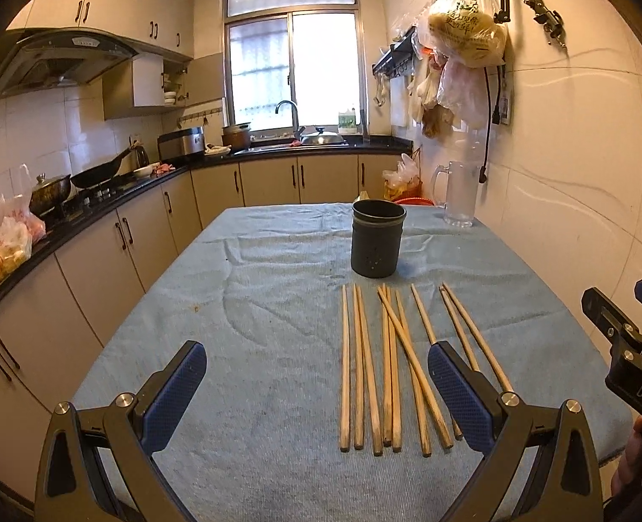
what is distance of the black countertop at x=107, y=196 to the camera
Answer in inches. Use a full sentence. The distance between the lens and the black countertop at x=107, y=196 is 36.7 in.
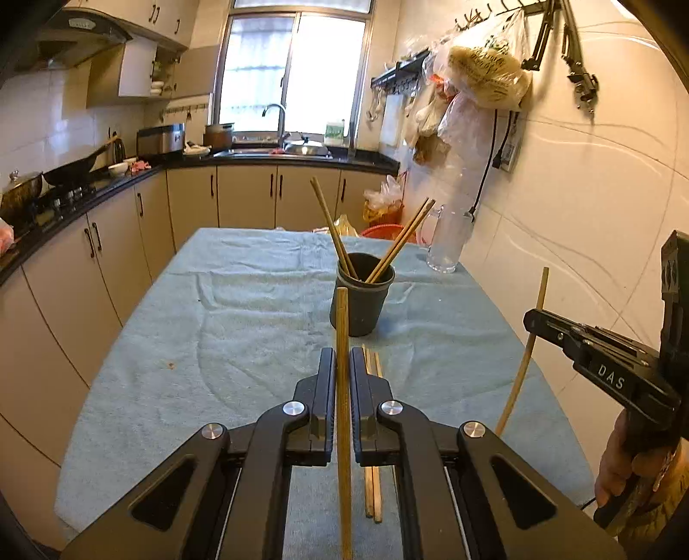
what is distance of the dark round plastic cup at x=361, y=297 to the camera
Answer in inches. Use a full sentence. The distance between the lens and the dark round plastic cup at x=361, y=297 is 13.8 in.
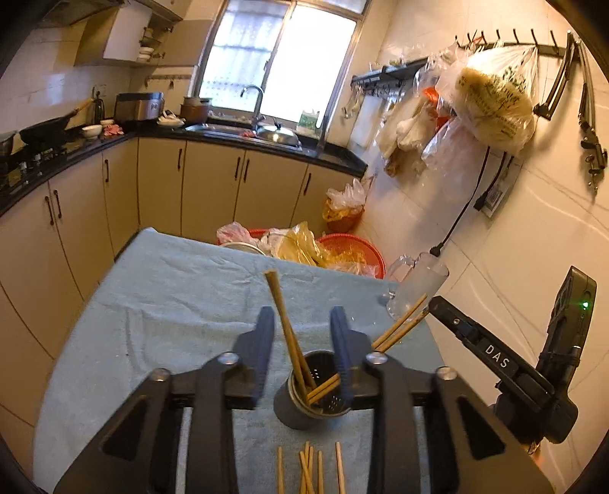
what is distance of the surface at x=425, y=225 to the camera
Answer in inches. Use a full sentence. The distance between the lens and the surface at x=425, y=225 is 29.1 in.
